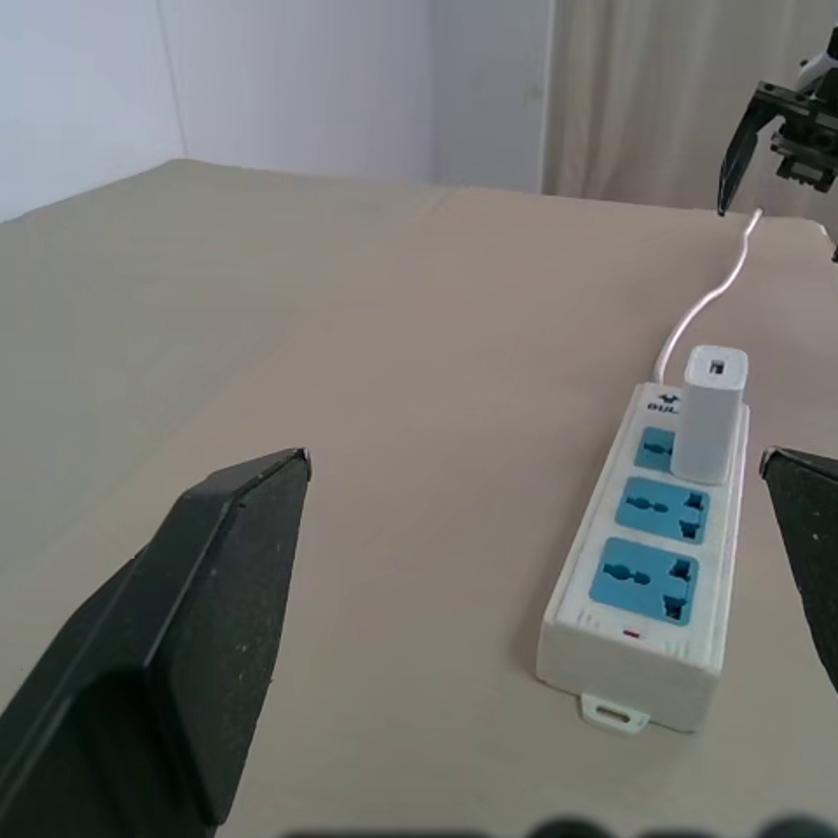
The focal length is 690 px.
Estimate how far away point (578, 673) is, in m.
0.238
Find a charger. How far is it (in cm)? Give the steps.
Position in the image: (711, 412)
Opposite edges: (699, 483), (721, 348)
Apparent span = sqrt((721 - 699)^2 + (483 - 348)^2) = 137 px
Physical span: about 5.7 cm
Depth = focal length * physical span / apparent span = 690 * 5.7 / 137 = 28.7 cm
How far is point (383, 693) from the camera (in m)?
0.247
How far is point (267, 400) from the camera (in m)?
0.418
